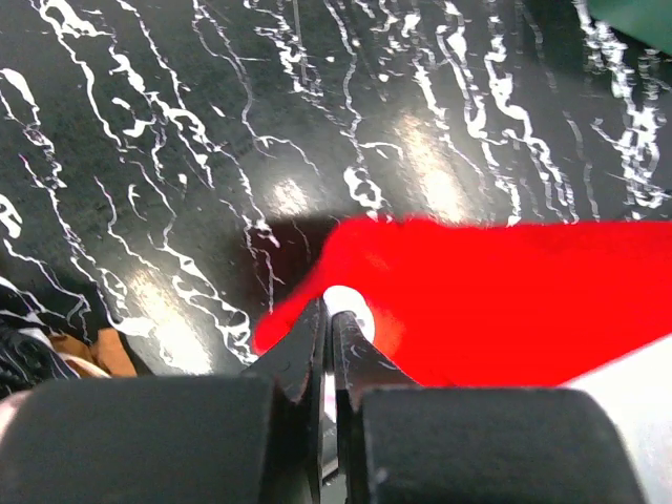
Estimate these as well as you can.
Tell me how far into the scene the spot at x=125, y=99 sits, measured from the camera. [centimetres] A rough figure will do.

30 centimetres

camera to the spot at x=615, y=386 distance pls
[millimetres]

463 millimetres

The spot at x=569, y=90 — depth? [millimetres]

407 millimetres

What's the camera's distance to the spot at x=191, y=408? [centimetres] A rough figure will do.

3 centimetres

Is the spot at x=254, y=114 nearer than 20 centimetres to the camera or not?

nope

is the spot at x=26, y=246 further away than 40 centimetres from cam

nope

